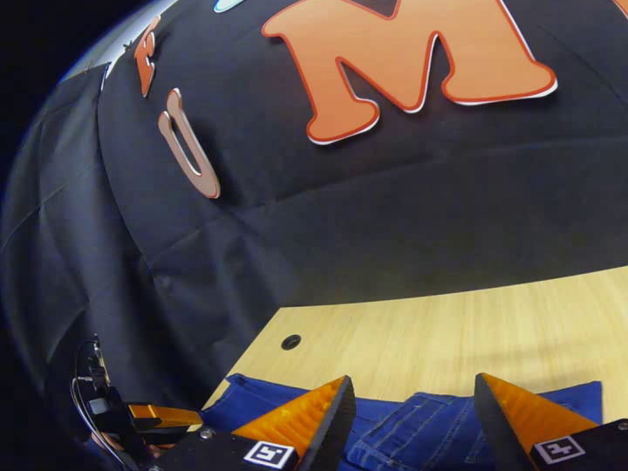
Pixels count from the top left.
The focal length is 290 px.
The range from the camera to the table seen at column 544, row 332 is 0.275 metres.
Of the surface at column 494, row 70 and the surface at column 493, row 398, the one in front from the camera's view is the surface at column 493, row 398.
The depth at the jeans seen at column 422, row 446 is 0.209 metres.
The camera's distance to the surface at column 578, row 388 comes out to 0.159 metres.
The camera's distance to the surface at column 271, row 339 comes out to 0.639 metres.
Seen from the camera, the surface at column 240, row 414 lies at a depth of 0.405 metres.
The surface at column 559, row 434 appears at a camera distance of 0.043 metres.
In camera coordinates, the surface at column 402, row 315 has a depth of 0.496 metres.
